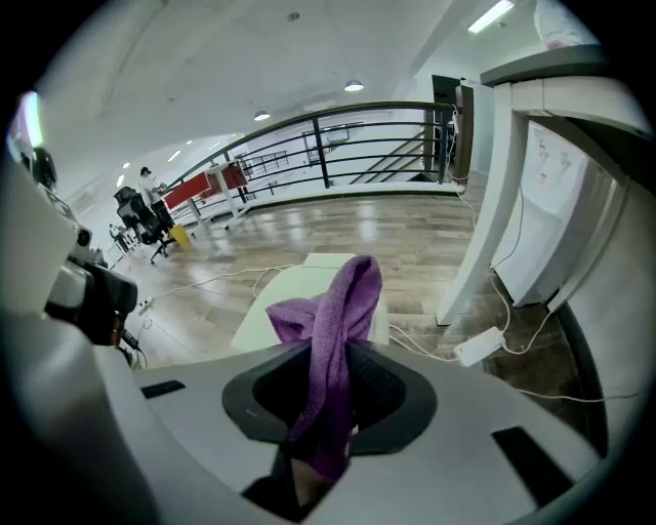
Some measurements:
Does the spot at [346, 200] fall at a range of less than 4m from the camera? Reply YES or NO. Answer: YES
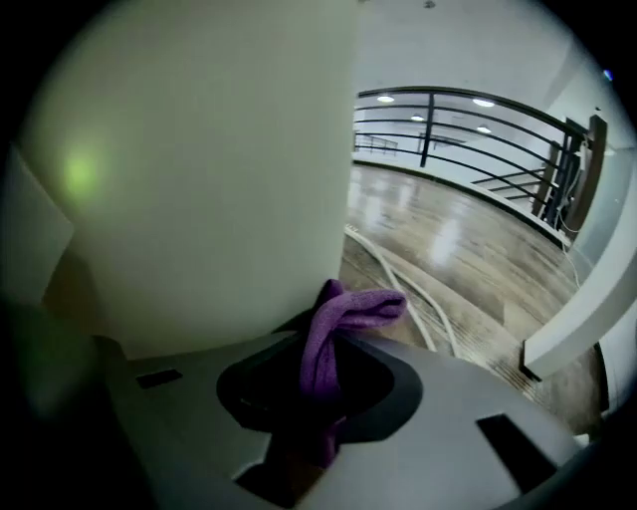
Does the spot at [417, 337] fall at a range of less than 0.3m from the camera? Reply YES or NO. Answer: YES
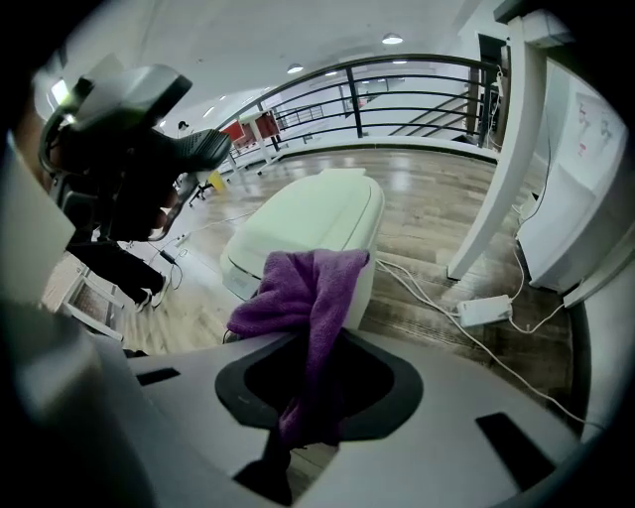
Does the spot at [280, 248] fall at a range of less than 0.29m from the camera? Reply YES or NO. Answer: YES
